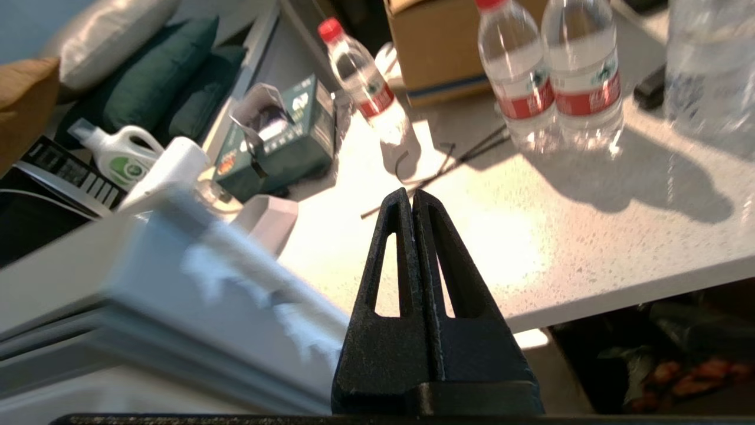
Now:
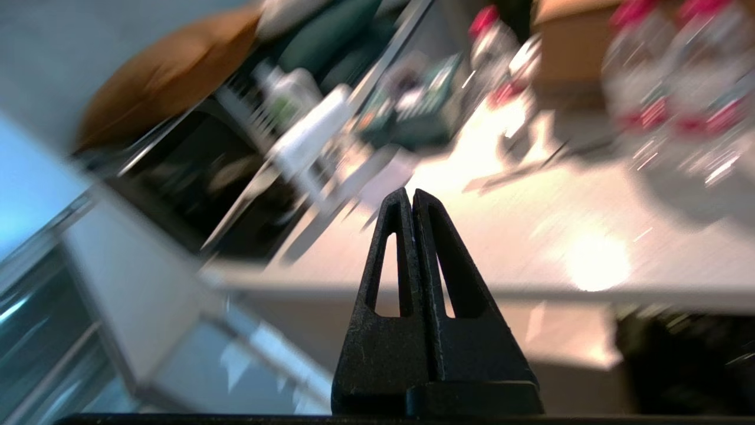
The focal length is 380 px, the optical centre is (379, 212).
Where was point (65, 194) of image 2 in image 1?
out of view
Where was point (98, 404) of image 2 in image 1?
out of view
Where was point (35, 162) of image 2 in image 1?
out of view
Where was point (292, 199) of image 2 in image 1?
hidden
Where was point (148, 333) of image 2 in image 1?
out of view
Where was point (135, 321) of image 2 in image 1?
out of view
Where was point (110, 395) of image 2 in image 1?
out of view
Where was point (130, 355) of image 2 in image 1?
out of view
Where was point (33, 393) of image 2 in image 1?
out of view
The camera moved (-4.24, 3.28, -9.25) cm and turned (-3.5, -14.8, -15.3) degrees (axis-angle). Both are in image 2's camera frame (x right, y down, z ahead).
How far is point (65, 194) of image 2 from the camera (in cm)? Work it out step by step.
Same point in image 1: out of view, so can't triangulate
Depth by eye ≈ 59.2 cm
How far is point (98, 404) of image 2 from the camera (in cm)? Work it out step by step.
Same point in image 1: out of view, so can't triangulate
Depth by eye ≈ 67.3 cm
